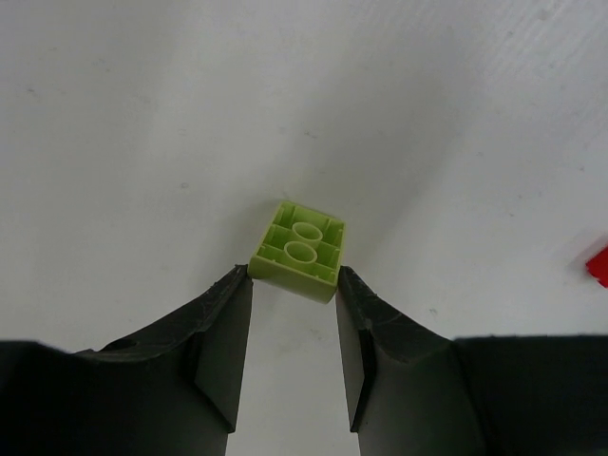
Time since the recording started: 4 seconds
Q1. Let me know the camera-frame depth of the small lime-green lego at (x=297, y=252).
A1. The small lime-green lego at (x=297, y=252) sits about 14.1 cm away.

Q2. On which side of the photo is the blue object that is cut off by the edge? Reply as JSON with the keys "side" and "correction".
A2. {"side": "right", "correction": "The object cut off by the edge is red, not blue."}

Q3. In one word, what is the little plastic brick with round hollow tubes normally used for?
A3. Building

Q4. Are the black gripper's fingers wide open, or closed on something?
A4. Closed on something

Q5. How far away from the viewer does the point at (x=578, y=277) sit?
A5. It's roughly 18.1 cm from the lens.

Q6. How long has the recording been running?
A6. The recording has been running for 4 seconds.

